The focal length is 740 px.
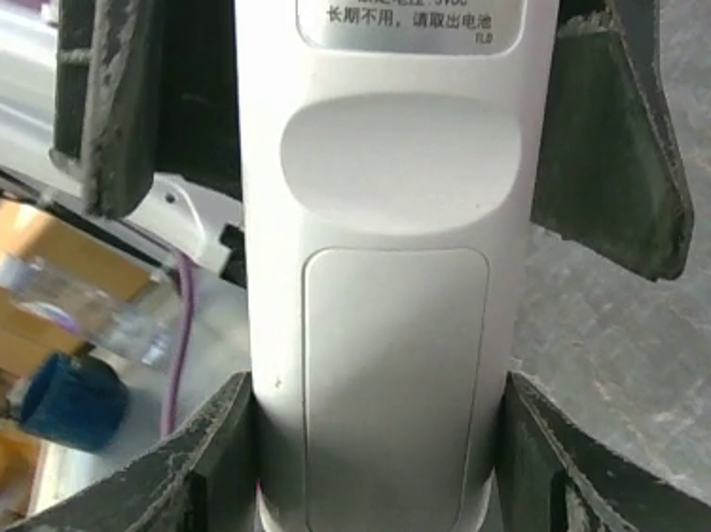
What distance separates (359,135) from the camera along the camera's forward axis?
0.099 m

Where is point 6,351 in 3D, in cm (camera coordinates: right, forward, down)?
(-45.3, 97.7, 11.2)

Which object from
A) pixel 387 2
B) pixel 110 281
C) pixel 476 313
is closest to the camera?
pixel 387 2

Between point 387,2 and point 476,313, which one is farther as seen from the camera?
point 476,313

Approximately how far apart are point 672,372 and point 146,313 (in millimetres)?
644

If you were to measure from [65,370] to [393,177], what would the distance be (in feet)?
2.425

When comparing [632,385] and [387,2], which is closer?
[387,2]

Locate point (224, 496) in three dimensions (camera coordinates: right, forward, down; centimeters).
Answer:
(-1.8, 10.3, 3.2)

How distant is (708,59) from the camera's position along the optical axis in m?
0.450

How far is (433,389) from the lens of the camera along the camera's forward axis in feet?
0.385

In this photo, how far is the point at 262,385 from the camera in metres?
0.123

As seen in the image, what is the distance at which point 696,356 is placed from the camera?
355mm

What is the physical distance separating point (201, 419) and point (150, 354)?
734 mm

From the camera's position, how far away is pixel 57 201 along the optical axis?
29.63 inches

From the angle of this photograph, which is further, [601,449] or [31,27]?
[31,27]

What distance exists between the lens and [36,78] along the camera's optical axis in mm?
341

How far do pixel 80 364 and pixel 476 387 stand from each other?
29.00 inches

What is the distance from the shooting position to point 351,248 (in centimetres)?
10.6

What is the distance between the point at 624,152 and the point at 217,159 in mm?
97

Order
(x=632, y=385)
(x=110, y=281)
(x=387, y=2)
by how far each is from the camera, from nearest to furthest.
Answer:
(x=387, y=2) → (x=632, y=385) → (x=110, y=281)

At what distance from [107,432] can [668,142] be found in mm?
755

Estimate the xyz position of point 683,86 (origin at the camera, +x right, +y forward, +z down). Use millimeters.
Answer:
(204, 453, -112)

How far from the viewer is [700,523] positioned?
74 mm
